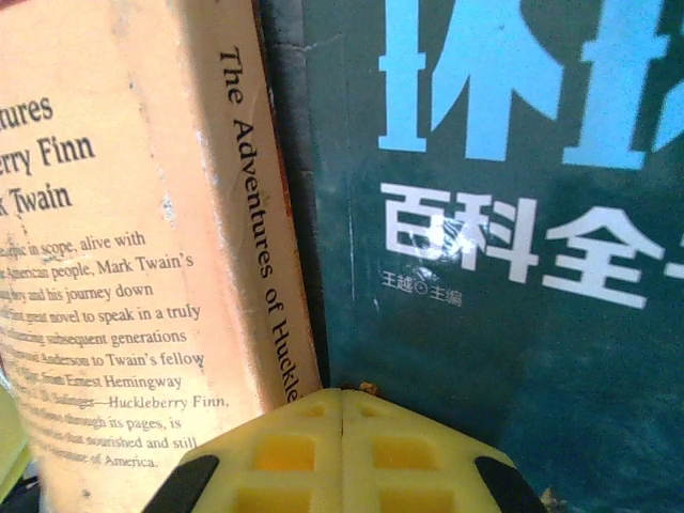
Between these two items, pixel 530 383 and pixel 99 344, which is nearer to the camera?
pixel 530 383

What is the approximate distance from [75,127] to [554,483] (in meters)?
0.105

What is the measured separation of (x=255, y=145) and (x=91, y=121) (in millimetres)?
30

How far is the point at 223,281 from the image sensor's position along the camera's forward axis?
0.255 feet

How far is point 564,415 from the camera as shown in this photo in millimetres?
62

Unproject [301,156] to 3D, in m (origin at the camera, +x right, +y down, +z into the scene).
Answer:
(-0.009, -0.019, 0.084)

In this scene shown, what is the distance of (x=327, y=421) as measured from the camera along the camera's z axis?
0.075 m

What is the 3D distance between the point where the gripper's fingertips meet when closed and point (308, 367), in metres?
0.013

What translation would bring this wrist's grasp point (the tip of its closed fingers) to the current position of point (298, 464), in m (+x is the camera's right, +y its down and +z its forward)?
(-0.009, 0.001, -0.022)

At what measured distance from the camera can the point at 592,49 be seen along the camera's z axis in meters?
0.046

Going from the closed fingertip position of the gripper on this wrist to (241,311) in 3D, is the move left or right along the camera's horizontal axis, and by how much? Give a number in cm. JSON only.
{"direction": "left", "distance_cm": 2.0}

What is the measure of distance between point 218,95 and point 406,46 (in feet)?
0.106

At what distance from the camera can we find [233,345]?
0.082m

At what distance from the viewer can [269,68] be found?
3.13 inches

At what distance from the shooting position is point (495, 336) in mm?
65

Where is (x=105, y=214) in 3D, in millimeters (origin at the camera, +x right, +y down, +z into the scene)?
(-47, -8, 81)

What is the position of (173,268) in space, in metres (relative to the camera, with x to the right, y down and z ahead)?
(-0.033, 0.003, 0.081)

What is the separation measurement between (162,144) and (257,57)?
23mm

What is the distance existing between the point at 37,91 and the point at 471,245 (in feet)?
0.273

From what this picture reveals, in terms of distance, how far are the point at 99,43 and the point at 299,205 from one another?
4.5cm

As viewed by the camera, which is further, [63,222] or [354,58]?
[63,222]

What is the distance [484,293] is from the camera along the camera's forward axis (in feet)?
0.209

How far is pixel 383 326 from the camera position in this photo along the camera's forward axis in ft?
0.258
